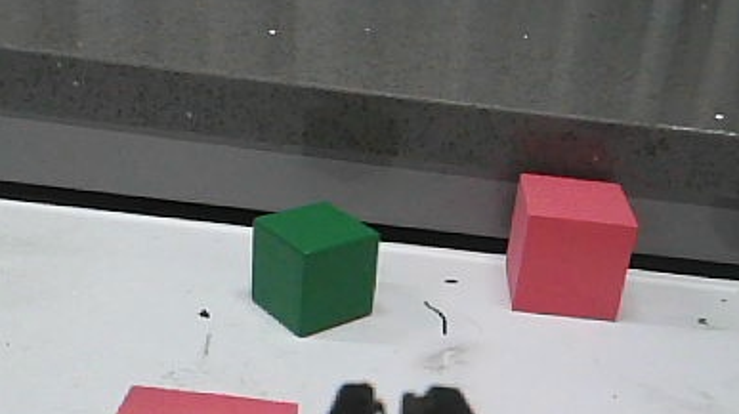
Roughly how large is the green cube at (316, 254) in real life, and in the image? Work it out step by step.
Physical span ~ 6.7 cm
Endpoints: (316, 205), (316, 331)
Apparent span = 331 - 205 = 126 px
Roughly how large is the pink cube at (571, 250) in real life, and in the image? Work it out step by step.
Physical span ~ 7.9 cm
Endpoints: (564, 314), (579, 179)
Apparent span = sqrt((579 - 564)**2 + (314 - 179)**2) = 136 px
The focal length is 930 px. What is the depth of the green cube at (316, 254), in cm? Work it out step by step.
Distance = focal length * physical span / apparent span = 930 * 6.7 / 126 = 49.5 cm
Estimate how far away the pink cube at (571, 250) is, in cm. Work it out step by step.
Distance = focal length * physical span / apparent span = 930 * 7.9 / 136 = 54.0 cm
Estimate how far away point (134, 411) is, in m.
0.307
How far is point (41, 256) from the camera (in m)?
0.518
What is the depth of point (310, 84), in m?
0.546
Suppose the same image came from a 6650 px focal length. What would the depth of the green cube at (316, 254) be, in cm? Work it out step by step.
Distance = focal length * physical span / apparent span = 6650 * 6.7 / 126 = 353.6 cm
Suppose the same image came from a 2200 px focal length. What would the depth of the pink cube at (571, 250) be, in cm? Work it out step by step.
Distance = focal length * physical span / apparent span = 2200 * 7.9 / 136 = 127.8 cm
